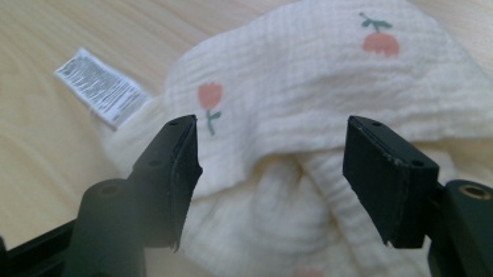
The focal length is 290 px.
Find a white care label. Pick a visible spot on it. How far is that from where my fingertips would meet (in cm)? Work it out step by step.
Where the fingertips would meet: pixel (268, 135), depth ~ 11.2 cm
White care label: pixel (110, 92), depth ~ 19.7 cm
Forward = object depth - fingertip depth = 19.7 - 11.2 = 8.5 cm
Right of the fingertips ~ -10.3 cm
Down from the fingertips ~ -2.4 cm
Straight-line distance = sqrt(forward**2 + right**2 + down**2) = sqrt(8.5**2 + (-10.3)**2 + (-2.4)**2) = 13.6 cm
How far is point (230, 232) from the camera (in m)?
0.146
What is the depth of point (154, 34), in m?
0.220
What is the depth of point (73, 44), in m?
0.225
